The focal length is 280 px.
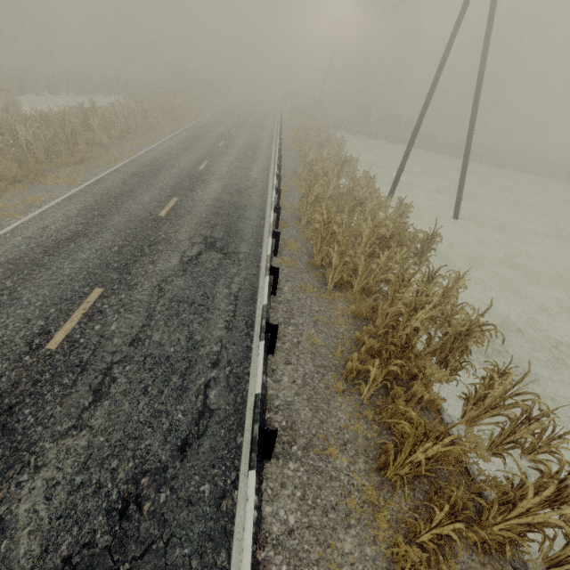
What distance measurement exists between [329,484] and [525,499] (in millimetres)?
2487

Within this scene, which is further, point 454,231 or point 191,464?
point 454,231

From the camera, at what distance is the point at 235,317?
21.2ft

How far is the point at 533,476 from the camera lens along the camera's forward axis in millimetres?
5277

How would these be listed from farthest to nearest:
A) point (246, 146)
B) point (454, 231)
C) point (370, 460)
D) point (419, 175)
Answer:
point (419, 175), point (246, 146), point (454, 231), point (370, 460)

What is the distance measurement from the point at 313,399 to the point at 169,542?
2877mm

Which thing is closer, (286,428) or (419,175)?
(286,428)

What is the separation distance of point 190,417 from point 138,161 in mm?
14140

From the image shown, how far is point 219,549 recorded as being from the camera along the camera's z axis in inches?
132

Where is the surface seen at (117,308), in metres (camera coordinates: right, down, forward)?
(-3.56, 0.50, 6.04)

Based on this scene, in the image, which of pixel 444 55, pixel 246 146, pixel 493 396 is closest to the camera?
pixel 493 396

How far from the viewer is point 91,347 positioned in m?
5.18

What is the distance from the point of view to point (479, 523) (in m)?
3.97

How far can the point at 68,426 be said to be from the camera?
4094mm

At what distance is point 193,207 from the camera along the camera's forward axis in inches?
422

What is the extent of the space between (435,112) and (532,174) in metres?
21.4

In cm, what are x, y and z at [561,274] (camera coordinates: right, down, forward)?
(1245, -46, 1284)

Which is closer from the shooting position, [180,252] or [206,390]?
[206,390]

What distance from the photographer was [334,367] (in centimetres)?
598

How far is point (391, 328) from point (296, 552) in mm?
4717

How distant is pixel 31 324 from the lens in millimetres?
5398
